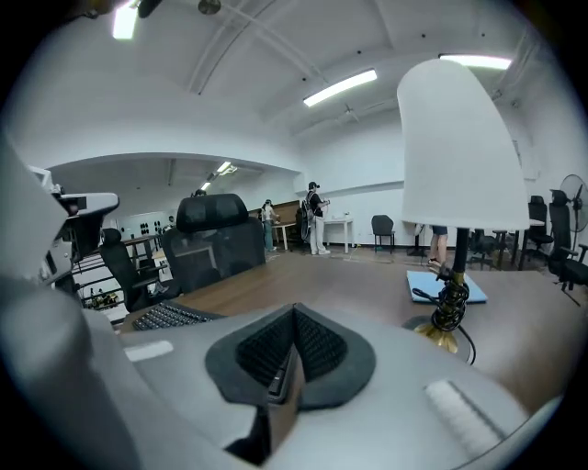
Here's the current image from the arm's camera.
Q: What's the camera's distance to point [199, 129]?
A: 171.4 cm
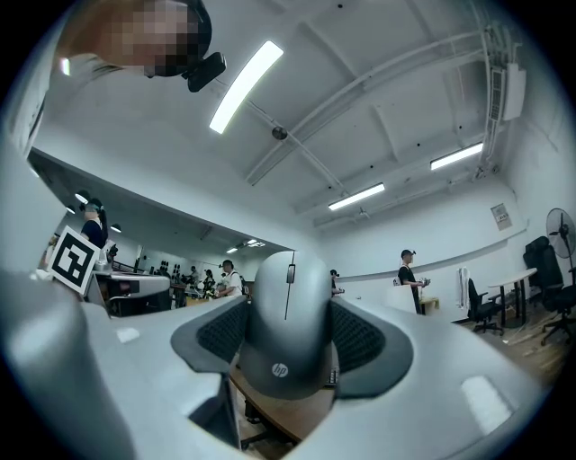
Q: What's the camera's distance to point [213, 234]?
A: 589.4 cm
